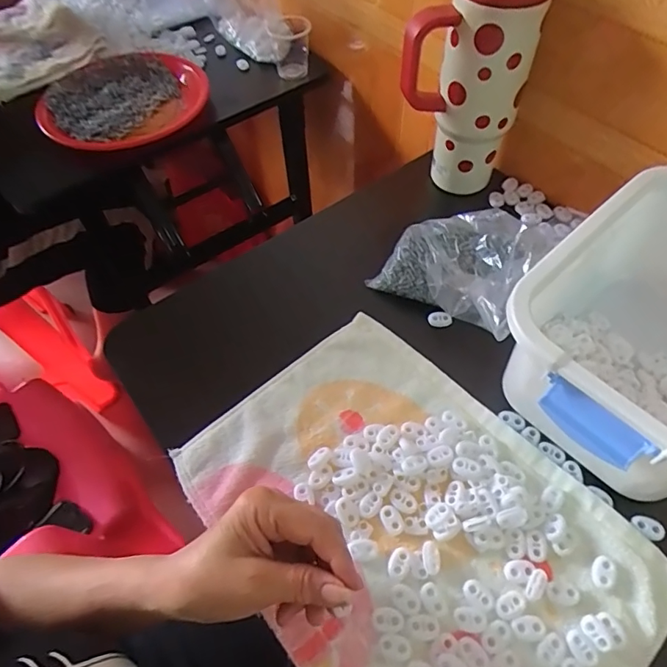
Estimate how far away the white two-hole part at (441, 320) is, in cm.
48.0
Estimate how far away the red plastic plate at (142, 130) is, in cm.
69.6
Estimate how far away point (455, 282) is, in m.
0.435
